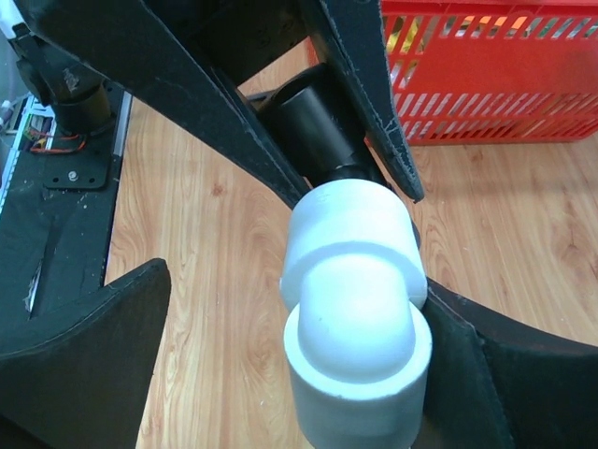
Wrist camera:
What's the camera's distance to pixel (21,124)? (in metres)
Maybe 0.473 metres.

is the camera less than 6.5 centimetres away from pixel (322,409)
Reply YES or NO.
NO

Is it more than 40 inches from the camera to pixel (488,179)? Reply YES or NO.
NO

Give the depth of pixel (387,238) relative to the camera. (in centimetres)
Close to 9.6 centimetres.

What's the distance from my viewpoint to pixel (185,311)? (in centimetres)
That's 40.5 centimetres.

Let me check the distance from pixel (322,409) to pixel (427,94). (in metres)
Around 0.421 metres, point to point.

